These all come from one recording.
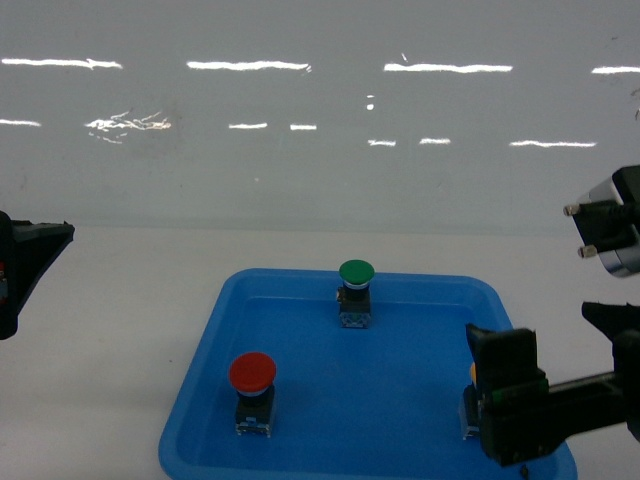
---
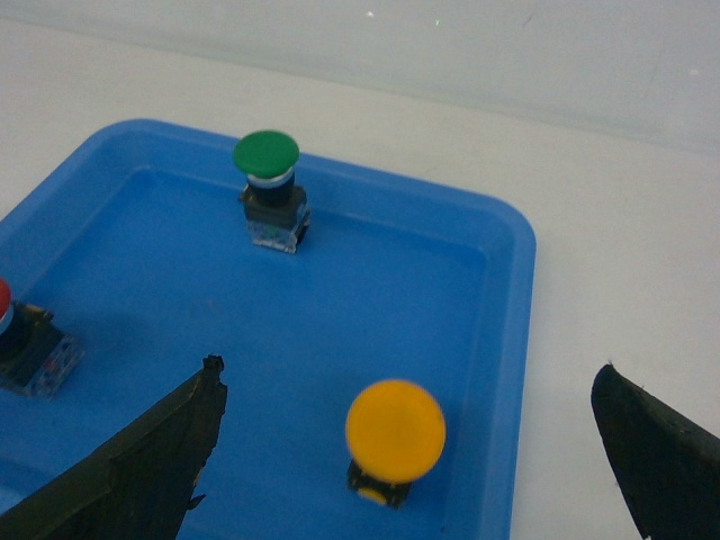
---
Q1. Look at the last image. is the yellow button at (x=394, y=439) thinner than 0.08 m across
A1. yes

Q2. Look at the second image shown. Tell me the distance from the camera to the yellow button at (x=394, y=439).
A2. approximately 0.172 m

